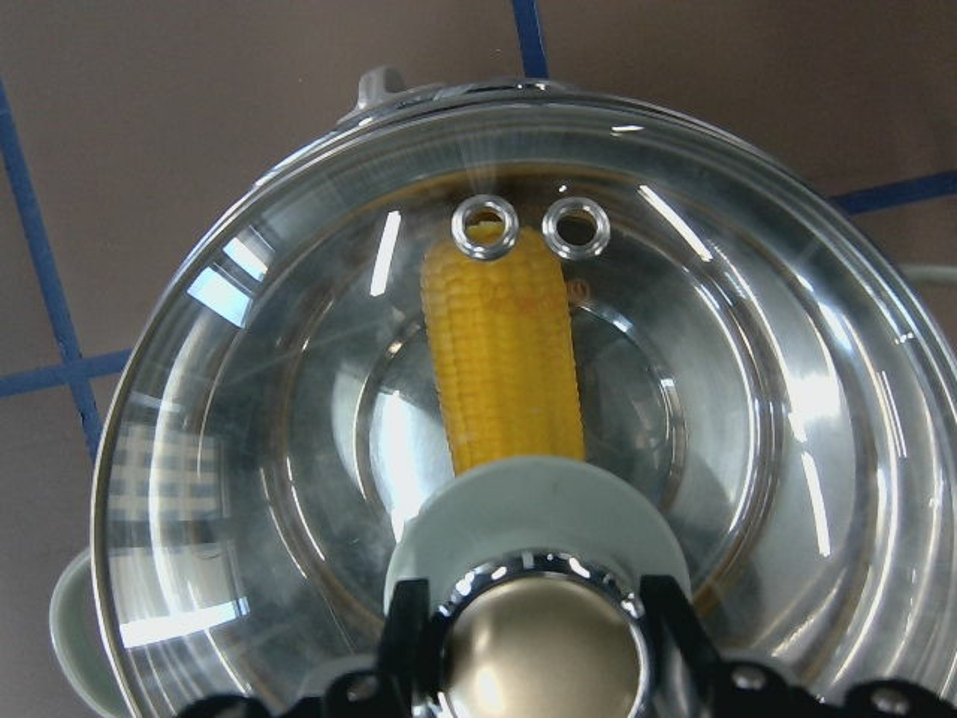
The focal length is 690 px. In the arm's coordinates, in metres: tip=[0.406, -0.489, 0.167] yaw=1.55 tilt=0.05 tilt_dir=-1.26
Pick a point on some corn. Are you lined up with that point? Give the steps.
Corn: at (497, 314)
Where the gripper would land: (534, 614)
Gap right in the picture ≈ -0.009 m
Gap up in the picture ≈ 0.066 m
Picture right, in the arm's axes = (cos(yaw), sin(yaw)) = (cos(1.55), sin(1.55)) = (0.021, 1.000)
Picture up, in the arm's axes = (-sin(yaw), cos(yaw)) = (-1.000, 0.021)
Move = gap right · picture right + gap up · picture up = -0.009 · (0.021, 1.000) + 0.066 · (-1.000, 0.021) = (-0.066, -0.008) m
New position = tip + move = (0.406, -0.489) + (-0.066, -0.008) = (0.340, -0.497) m
Length of the move = √((-0.066)² + (-0.008)²) = 0.066 m
Lined up (within 0.02 m)? 0.066 ≥ 0.02, so no
